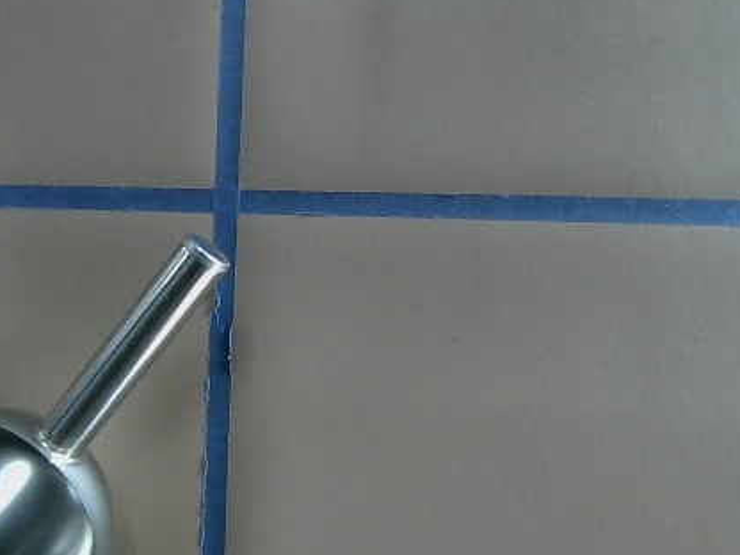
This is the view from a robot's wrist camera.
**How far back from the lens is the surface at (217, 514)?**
13.3 in

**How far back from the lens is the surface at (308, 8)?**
13.4 in

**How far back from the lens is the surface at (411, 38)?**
13.4 in

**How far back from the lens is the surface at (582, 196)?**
13.3 in

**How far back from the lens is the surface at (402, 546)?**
13.2 in

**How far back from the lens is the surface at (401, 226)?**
13.3 in

